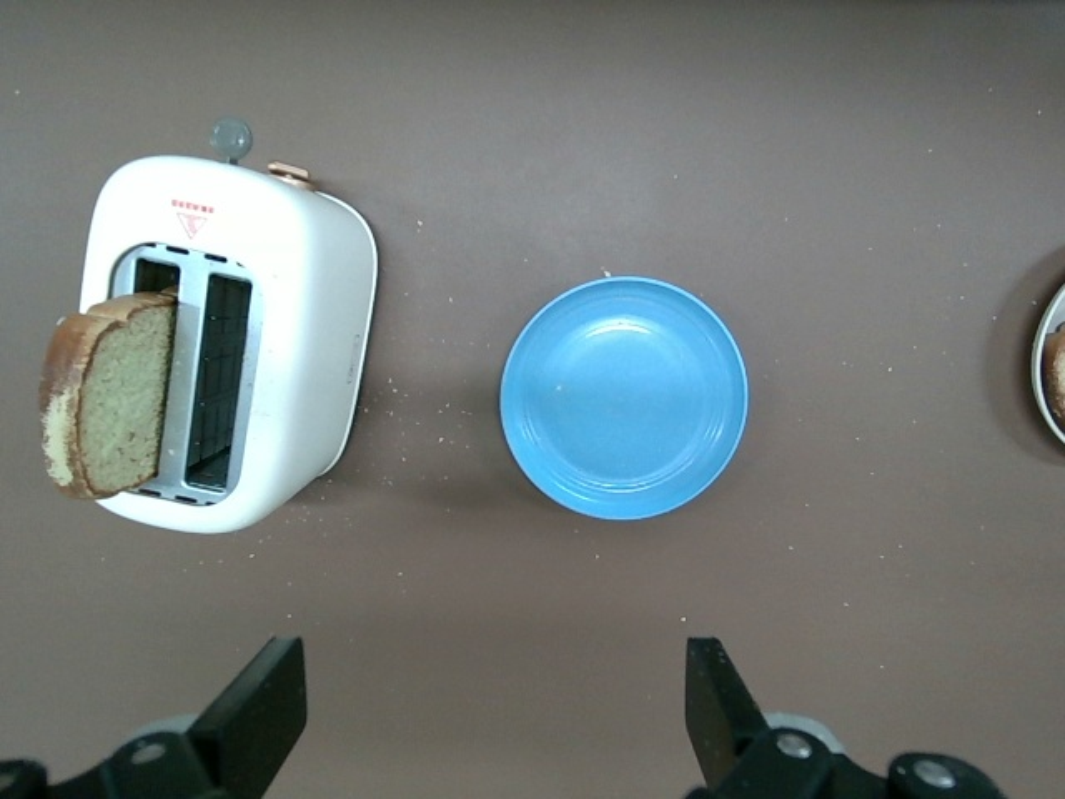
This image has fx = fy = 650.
(1) In the real world, how wide is the blue plate near x=623, y=400, in centimeters?
Solution: approximately 19.7 cm
(2) Is the slice near x=105, y=375 nearer the camera than the blue plate near x=623, y=400, or is it the reverse?
Solution: the slice
